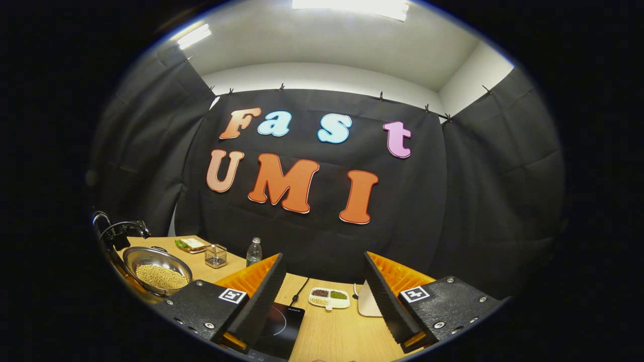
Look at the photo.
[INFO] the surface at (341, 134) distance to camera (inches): 34.7
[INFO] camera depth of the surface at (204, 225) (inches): 32.3
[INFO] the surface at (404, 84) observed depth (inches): 84.7
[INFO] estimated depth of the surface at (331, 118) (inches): 36.3
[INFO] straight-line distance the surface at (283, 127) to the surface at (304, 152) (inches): 9.7
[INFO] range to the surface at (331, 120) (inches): 36.1
